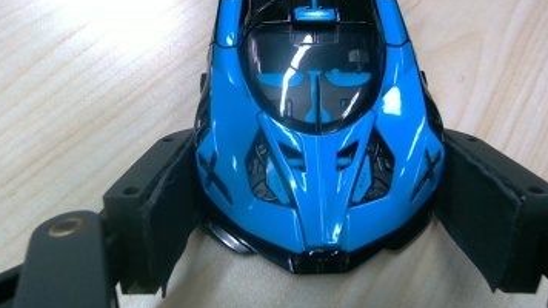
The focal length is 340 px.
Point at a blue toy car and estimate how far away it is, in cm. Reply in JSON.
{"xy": [320, 150], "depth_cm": 7.9}
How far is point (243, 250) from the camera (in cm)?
9.3
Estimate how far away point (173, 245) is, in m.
0.07
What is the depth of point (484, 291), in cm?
9.3
